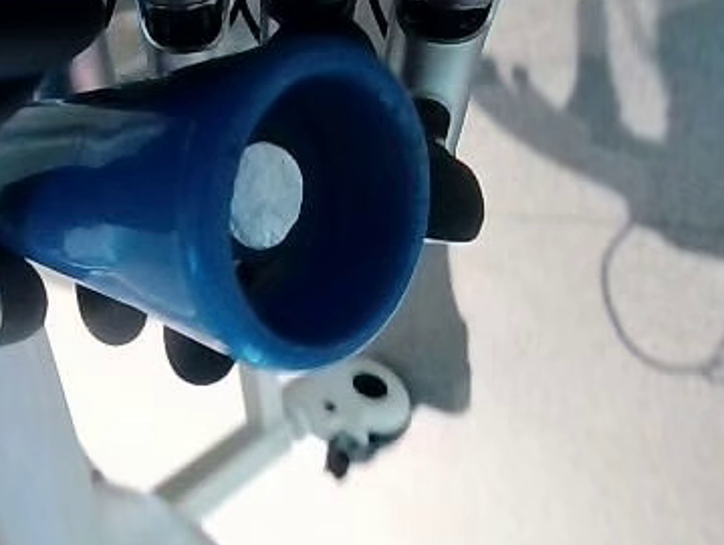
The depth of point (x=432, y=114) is 0.142 m.
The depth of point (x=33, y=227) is 0.084 m.
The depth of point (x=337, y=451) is 0.694 m.
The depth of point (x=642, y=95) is 0.519 m.
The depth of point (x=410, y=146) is 0.089 m.
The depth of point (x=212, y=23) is 0.130 m.
